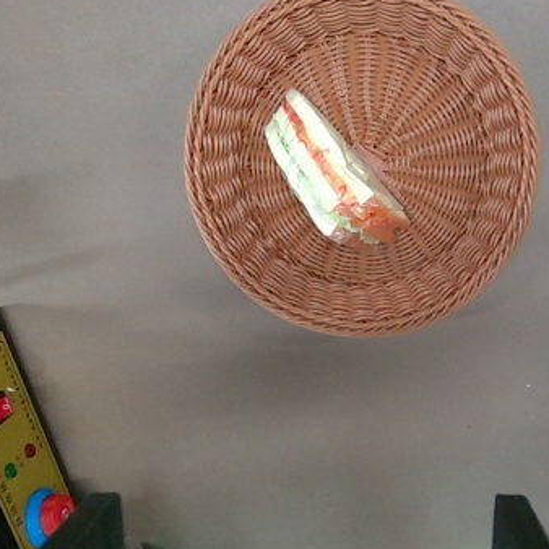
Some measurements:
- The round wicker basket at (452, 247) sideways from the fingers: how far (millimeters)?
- right 99 millimeters
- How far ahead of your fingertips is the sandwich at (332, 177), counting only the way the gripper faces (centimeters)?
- 32.6 centimeters
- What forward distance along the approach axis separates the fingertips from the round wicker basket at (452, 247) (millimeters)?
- 426 millimeters
